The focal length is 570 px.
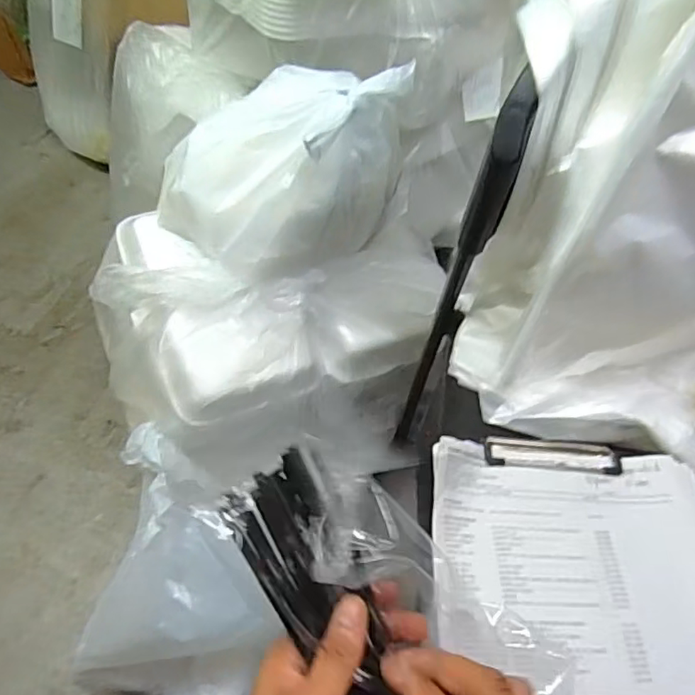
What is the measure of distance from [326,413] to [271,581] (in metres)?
0.422

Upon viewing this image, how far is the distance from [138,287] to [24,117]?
4.024ft

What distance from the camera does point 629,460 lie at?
0.482 meters

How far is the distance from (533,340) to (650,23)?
0.238 meters

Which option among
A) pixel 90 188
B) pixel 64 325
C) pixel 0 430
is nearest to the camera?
pixel 0 430

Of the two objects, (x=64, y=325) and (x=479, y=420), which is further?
(x=64, y=325)

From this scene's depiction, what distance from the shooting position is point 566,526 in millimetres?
446

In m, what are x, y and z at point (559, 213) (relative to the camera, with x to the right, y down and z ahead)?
(0.157, -0.099, 0.423)

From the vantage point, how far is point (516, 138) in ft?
1.300

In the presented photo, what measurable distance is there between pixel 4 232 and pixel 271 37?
839mm

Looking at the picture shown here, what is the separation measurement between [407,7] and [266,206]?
39.0 centimetres

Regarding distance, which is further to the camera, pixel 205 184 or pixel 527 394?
pixel 205 184

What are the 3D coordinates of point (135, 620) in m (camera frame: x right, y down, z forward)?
(-0.230, 0.297, 0.618)

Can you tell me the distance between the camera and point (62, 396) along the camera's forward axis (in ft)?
3.354

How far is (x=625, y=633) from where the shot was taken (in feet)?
1.308

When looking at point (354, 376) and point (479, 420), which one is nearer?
point (479, 420)

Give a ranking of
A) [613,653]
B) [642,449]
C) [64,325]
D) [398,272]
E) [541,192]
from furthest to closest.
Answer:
[64,325] → [398,272] → [642,449] → [541,192] → [613,653]

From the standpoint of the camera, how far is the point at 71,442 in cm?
95.4

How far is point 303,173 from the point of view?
0.596 meters

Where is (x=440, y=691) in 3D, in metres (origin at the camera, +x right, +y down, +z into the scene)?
(0.044, 0.163, 0.270)

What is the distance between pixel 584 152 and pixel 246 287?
38.3 cm

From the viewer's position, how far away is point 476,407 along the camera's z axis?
1.699 feet

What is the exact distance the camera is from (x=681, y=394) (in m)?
0.537
